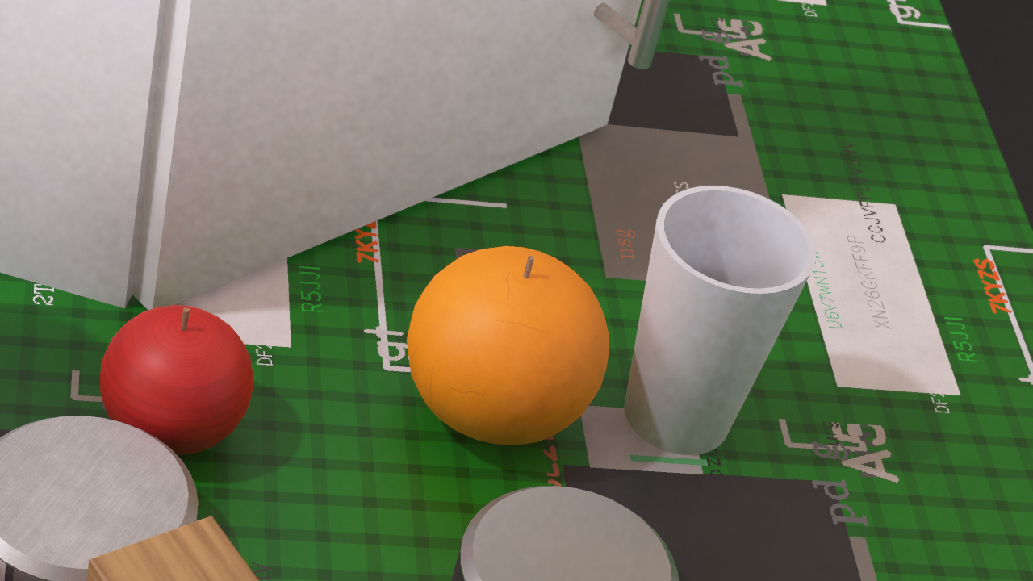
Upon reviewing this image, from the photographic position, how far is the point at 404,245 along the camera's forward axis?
3.456 feet

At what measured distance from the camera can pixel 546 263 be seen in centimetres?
94.6

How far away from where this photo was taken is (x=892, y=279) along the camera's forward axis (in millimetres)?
1104

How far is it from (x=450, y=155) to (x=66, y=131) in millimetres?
201

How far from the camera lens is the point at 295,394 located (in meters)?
0.968

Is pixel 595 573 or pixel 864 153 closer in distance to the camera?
pixel 595 573

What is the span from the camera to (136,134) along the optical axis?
3.040 ft

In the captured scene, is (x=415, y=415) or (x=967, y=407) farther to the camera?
(x=967, y=407)

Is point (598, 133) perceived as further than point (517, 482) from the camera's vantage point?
Yes

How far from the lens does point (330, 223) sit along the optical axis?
1034 millimetres

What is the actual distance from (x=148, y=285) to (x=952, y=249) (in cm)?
39.8

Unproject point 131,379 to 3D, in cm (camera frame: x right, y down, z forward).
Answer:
(-14.8, 3.4, 89.5)

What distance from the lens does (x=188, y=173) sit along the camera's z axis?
3.091 feet

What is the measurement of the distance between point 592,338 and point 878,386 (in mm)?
172

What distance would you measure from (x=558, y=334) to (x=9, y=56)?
0.243 meters

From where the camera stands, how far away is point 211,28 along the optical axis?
0.897m

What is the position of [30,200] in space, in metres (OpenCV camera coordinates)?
(-0.201, -0.037, 0.960)
